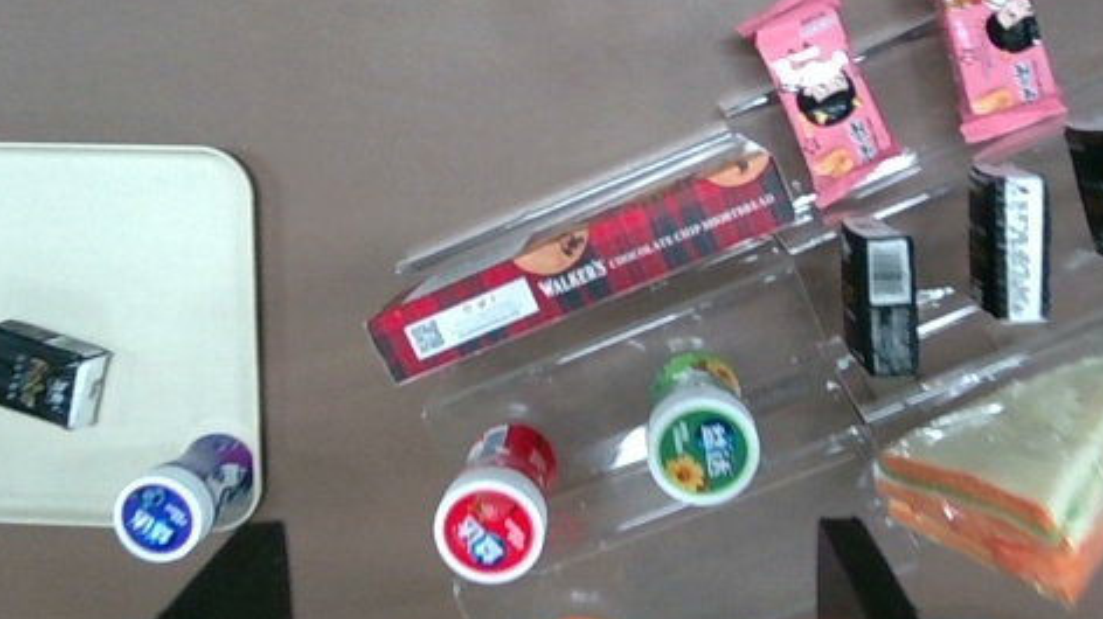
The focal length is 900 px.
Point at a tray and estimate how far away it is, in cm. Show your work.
Position in the image: (111, 246)
Opposite edges: (59, 145), (59, 524)
Apparent size = 524 − 145 = 379 px
True size ≈ 26.9 cm
Depth = focal length × true size / apparent size = 900 × 26.9 / 379 = 63.9 cm
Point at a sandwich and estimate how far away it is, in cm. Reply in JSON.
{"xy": [1024, 480], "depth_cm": 36.0}
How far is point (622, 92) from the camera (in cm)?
58.5
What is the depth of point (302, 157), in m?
0.599
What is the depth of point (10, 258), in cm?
61.4
